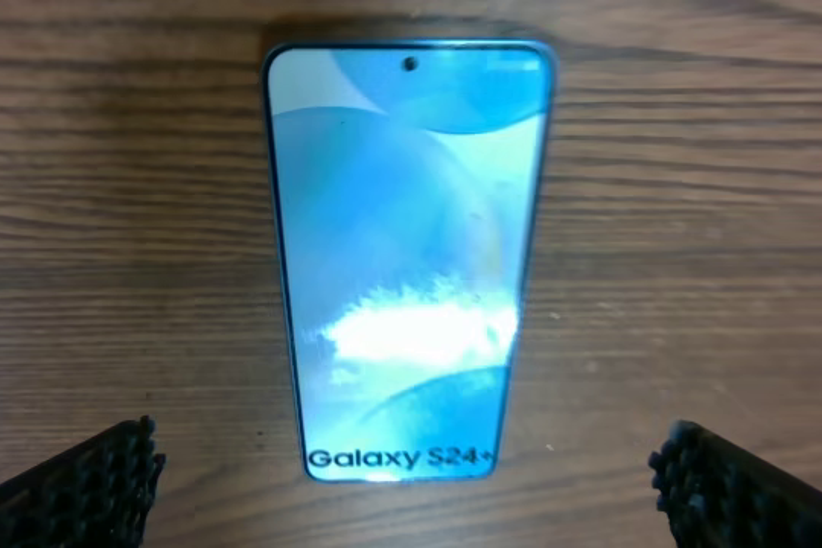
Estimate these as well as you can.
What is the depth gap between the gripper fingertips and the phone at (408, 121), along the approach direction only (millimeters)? 61 millimeters
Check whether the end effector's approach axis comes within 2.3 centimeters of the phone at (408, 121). no
